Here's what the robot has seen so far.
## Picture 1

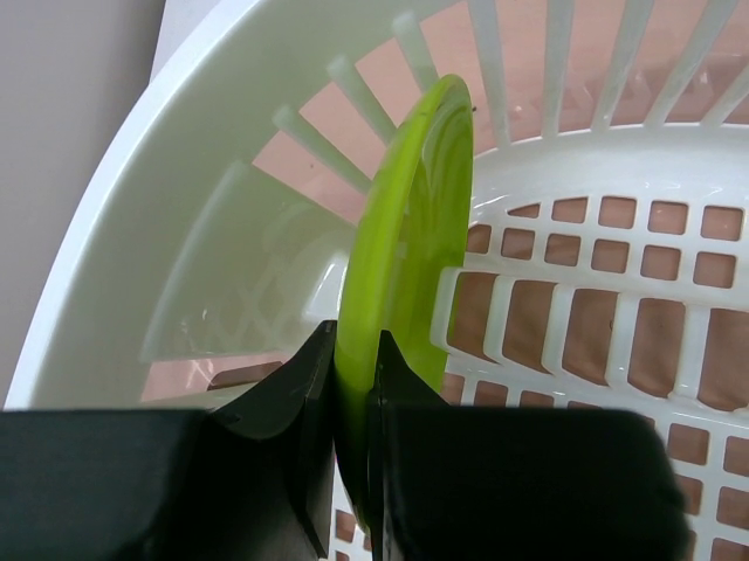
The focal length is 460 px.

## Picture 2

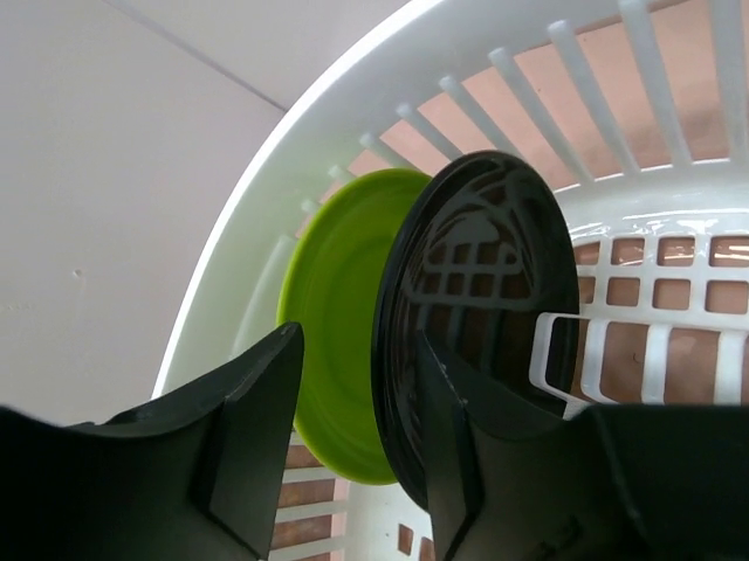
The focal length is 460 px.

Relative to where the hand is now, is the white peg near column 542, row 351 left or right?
right
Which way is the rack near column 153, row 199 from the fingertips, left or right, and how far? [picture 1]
2.2 inches to the left
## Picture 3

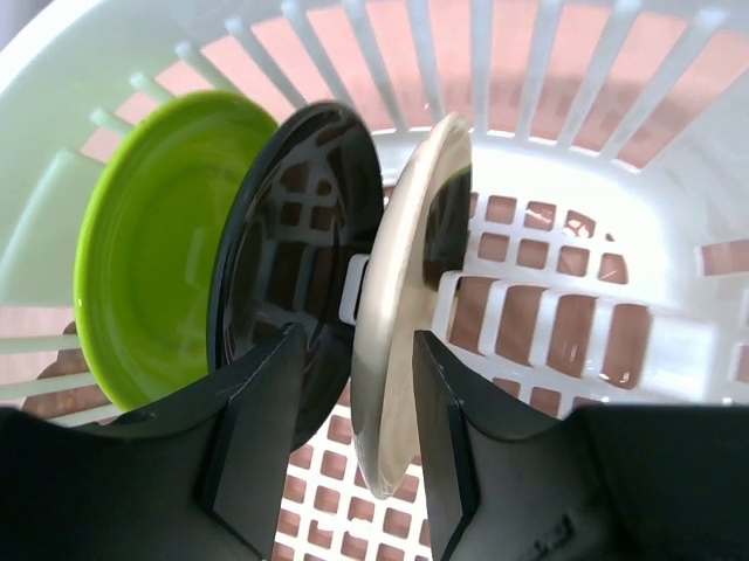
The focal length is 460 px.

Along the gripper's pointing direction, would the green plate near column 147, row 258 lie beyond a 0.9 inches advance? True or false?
true
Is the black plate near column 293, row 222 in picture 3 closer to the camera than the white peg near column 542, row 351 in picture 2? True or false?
true
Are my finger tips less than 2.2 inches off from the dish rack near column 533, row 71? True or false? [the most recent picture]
false
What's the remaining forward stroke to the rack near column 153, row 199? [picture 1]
approx. 0.6 inches
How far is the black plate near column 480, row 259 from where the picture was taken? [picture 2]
approx. 7.4 inches
